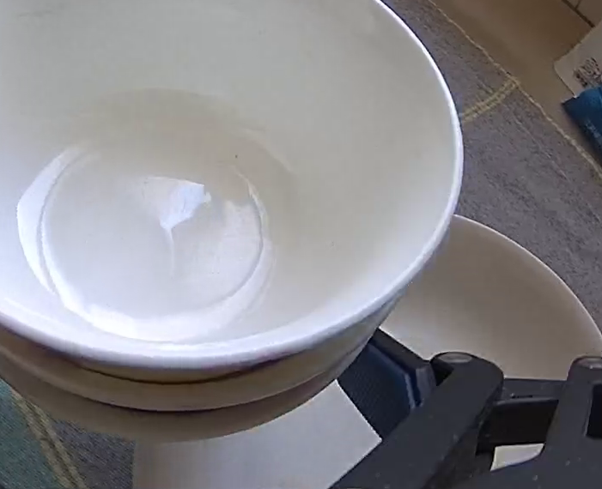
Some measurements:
(1) At what distance from the camera does the point at [430, 214] appear? [centimeters]
Solution: Its depth is about 10.8 centimetres.
(2) Which of the two, the point at [125, 80] or the point at [537, 347], is further from the camera?
Solution: The point at [537, 347] is deeper.
(3) how far the point at [173, 334] from the point at [125, 80]
[centimeters]
Solution: Approximately 6.1 centimetres.
(4) How far does the point at [396, 62] lie from the point of view of this shot? [centimeters]
Solution: Around 12.7 centimetres.
(5) what is distance of the point at [169, 83] to the camera
[centimeters]
Solution: Roughly 14.8 centimetres.
